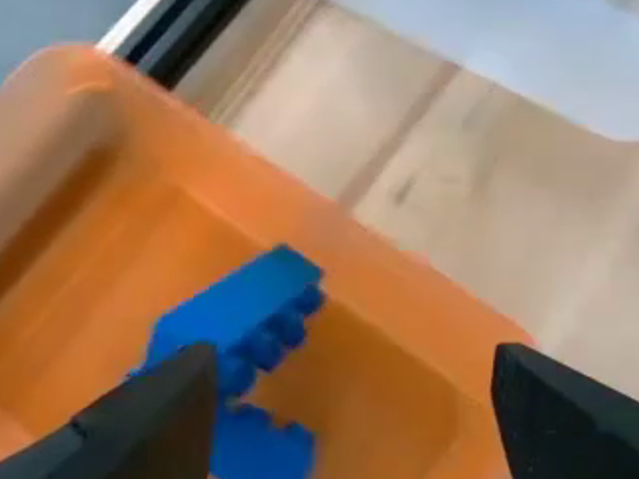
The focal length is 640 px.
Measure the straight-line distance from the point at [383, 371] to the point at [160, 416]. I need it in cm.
15.6 centimetres
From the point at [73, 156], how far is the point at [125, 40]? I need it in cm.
5.5 centimetres
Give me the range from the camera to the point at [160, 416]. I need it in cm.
7.4 centimetres
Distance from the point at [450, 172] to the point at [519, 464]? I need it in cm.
16.3 centimetres
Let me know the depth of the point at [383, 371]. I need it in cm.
22.3 centimetres
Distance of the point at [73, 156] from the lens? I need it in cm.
24.2 centimetres
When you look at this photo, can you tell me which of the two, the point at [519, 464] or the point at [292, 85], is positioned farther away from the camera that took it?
the point at [292, 85]
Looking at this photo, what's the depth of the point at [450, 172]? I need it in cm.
24.6 centimetres
